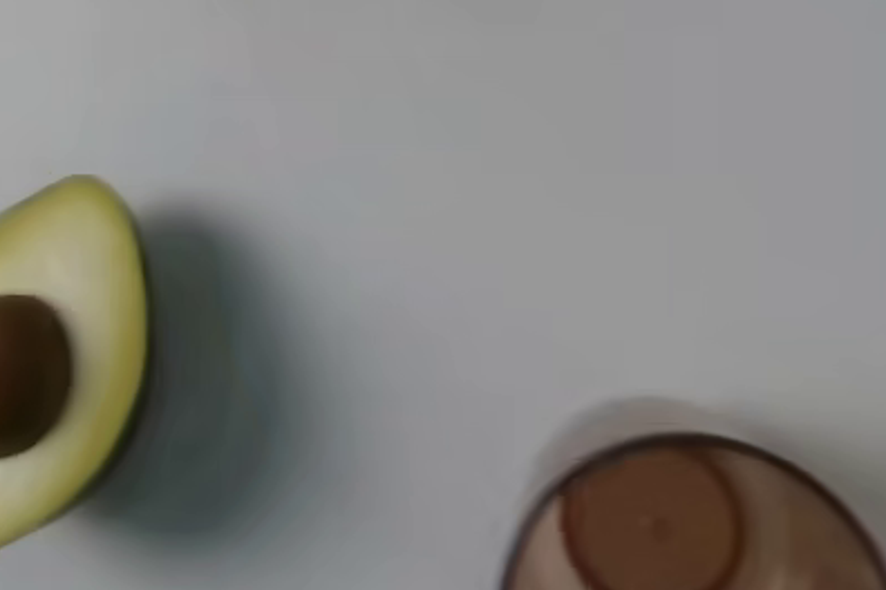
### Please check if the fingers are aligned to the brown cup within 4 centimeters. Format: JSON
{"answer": false}

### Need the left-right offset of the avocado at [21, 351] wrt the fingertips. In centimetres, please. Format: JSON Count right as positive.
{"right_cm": -7}

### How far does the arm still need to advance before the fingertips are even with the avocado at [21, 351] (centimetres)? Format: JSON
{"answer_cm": 16}

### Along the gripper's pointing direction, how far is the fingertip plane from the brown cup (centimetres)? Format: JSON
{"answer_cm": 9}

